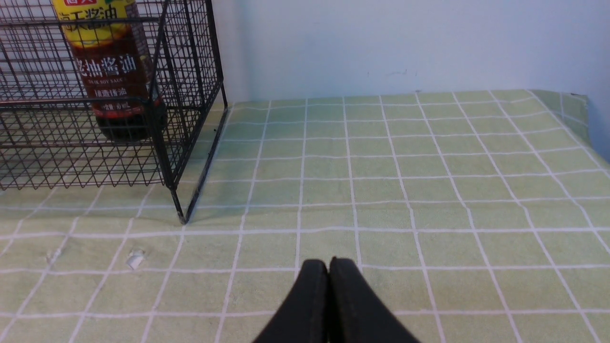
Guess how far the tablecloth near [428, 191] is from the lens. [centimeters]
About 39.8 cm.
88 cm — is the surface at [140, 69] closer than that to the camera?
Yes.
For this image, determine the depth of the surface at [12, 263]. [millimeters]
About 322 mm.
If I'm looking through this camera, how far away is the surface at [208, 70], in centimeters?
About 51.2 cm.
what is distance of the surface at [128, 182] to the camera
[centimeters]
About 40.4 cm.
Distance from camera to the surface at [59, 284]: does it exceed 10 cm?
Yes.
